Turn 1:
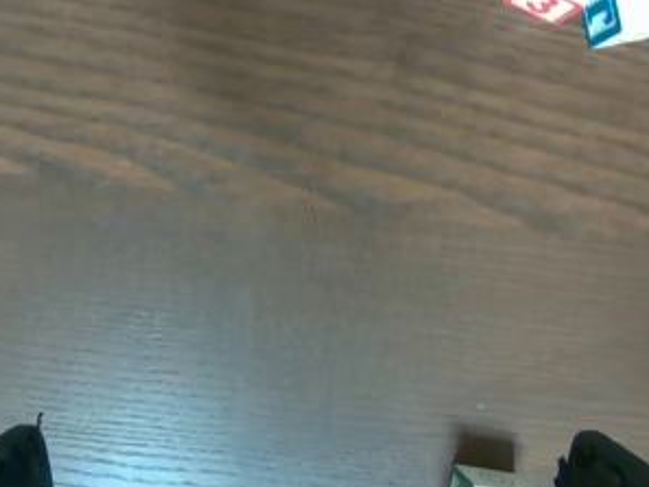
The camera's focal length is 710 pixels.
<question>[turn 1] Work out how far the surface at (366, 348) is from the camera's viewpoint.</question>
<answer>32.1 cm</answer>
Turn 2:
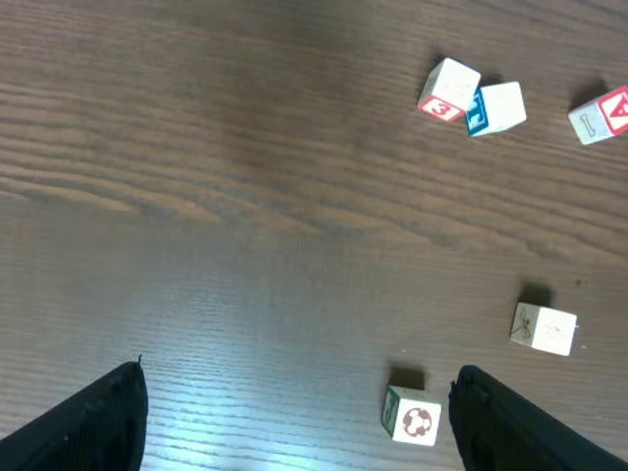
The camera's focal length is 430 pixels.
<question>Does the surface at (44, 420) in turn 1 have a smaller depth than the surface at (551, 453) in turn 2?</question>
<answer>no</answer>
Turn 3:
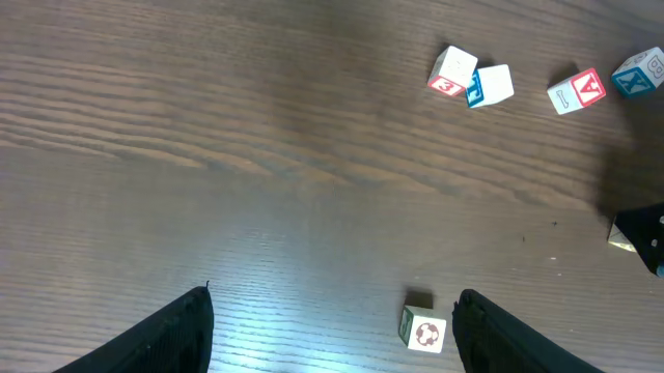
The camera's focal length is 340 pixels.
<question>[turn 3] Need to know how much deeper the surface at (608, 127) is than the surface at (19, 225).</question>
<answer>6.6 cm</answer>
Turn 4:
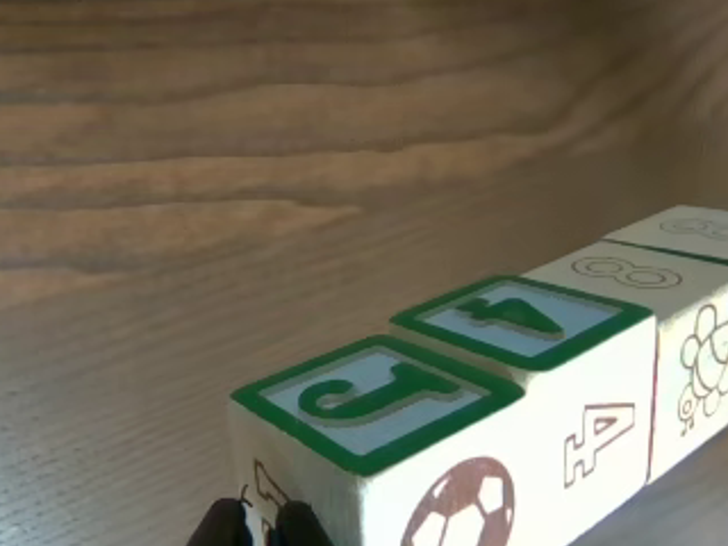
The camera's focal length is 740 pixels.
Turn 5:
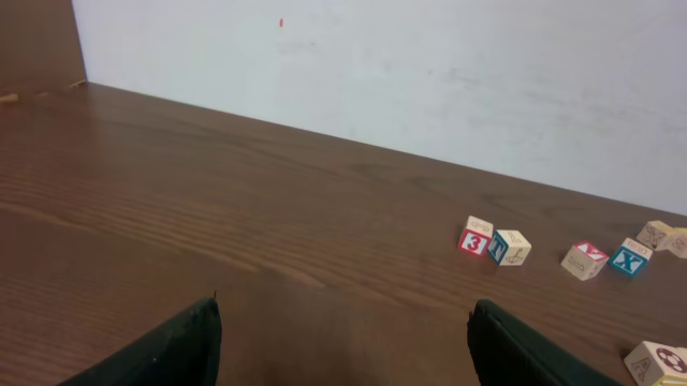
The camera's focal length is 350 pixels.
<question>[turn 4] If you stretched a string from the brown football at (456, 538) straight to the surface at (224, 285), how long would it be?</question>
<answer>17.3 cm</answer>
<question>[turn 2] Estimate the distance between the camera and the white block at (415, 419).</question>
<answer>29.2 cm</answer>
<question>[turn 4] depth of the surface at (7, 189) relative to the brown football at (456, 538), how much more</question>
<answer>10.6 cm</answer>
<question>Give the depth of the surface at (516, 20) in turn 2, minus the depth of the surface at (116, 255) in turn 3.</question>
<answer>5.5 cm</answer>
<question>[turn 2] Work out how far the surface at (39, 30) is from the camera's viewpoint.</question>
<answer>29.5 cm</answer>
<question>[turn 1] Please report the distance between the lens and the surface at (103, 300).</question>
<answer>30.5 cm</answer>
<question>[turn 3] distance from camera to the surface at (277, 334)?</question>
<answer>30.7 cm</answer>
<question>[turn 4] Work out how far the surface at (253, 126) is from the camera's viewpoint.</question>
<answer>25.5 cm</answer>
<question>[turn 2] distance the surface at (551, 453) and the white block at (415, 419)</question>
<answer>25.1 cm</answer>
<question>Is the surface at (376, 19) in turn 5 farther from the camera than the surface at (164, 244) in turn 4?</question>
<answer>yes</answer>
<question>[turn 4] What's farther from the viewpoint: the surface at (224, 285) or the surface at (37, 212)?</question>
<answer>the surface at (224, 285)</answer>
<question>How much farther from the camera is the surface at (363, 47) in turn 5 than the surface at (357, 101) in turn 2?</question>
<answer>21.2 cm</answer>
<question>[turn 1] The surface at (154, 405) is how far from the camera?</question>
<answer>30.8 cm</answer>
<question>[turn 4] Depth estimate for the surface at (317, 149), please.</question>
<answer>27.5 cm</answer>
